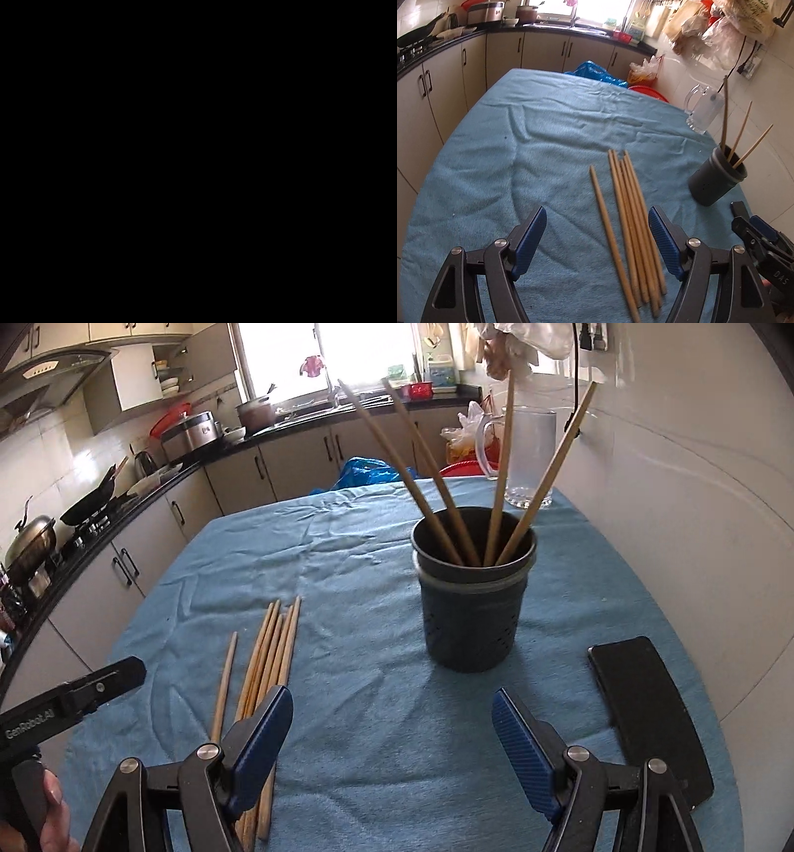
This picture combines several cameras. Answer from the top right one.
Operator: Say the depth of the loose chopsticks @ column 625, row 229. Reply in plain English.
Robot: About 8 inches.
Operator: State how much farther from the camera the spot at column 534, row 117 is than the spot at column 628, row 229. Reply in plain English.
Robot: I'd say 4 inches.
Operator: Say which is more distant from the camera: the blue cloth @ column 503, row 173 or the spot at column 592, row 281. Reply in plain English.
Robot: The more distant is the blue cloth @ column 503, row 173.
Operator: Quick one: depth of the spot at column 643, row 287? Reply in plain English.
Robot: The camera is 6 inches from the spot at column 643, row 287.
